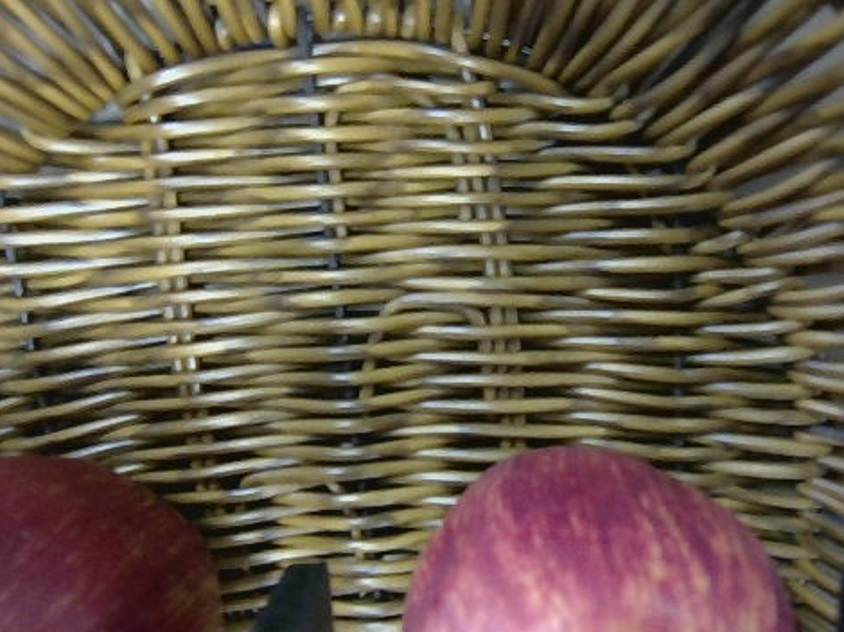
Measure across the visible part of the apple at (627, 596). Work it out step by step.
Actual size ~ 5.7 cm
Opposite edges: (408, 596), (785, 596)
Size in pixels = 785 - 408 = 377 px
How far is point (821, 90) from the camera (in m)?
0.13
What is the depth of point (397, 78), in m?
0.15
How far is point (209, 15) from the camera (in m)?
0.15
